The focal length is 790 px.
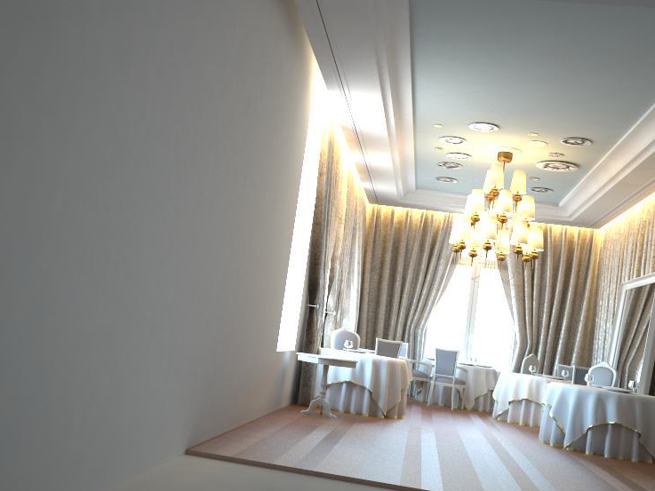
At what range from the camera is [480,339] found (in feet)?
78.0

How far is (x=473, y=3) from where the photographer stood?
7463mm

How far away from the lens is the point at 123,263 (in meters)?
4.52

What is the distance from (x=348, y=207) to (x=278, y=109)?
607 centimetres

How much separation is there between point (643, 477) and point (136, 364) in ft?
20.5

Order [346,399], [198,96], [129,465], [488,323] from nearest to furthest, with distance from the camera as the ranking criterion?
[129,465], [198,96], [346,399], [488,323]

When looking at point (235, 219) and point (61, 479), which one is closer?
point (61, 479)

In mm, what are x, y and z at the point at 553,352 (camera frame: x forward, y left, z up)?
(17031, -4813, -2274)

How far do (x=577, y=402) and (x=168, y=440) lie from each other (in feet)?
21.5

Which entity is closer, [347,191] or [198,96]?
[198,96]

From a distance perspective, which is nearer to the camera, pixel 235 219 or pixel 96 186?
pixel 96 186

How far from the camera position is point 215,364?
687 cm

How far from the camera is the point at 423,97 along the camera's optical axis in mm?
10444

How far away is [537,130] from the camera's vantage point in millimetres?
11265

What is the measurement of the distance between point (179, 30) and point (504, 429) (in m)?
9.08

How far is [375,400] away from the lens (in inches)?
445

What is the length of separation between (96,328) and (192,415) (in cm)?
228

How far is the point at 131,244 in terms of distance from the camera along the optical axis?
15.1 feet

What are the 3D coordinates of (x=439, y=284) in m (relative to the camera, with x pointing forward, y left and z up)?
(17.17, -2.42, -0.84)

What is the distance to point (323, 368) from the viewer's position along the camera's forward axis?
11439 millimetres

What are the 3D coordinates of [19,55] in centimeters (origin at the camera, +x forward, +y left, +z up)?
(316, 126, 77)

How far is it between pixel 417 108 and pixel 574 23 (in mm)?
3572

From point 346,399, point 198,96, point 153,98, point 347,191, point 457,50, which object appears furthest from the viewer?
point 347,191
